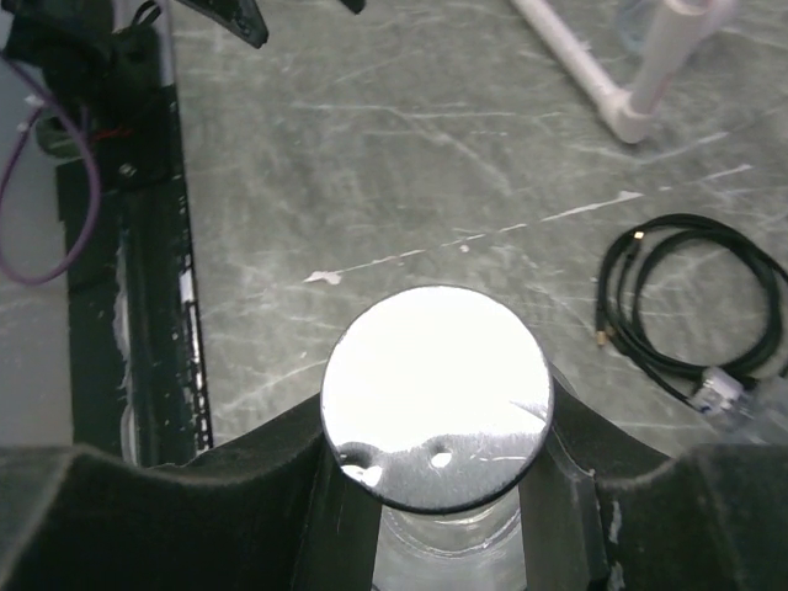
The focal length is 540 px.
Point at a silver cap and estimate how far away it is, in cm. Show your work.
Location: (436, 394)
Edges: (320, 400), (552, 400)
Size in pixels = 552 − 320 = 232 px
True size ≈ 3.4 cm
Depth = focal length × true size / size in pixels = 540 × 3.4 / 232 = 7.9 cm
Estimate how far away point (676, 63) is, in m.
0.408
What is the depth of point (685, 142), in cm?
52.5
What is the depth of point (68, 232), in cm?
52.3
